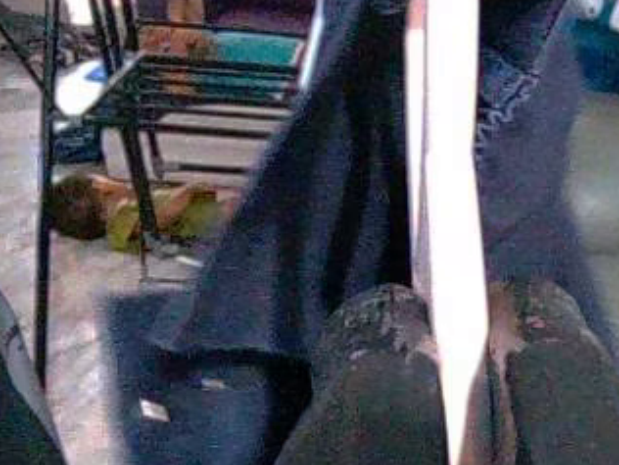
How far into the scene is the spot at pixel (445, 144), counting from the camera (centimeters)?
8.6
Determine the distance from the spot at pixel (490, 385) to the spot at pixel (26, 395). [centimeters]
41.5
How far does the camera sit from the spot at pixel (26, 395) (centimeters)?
44.5
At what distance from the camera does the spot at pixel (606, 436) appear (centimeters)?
6.3
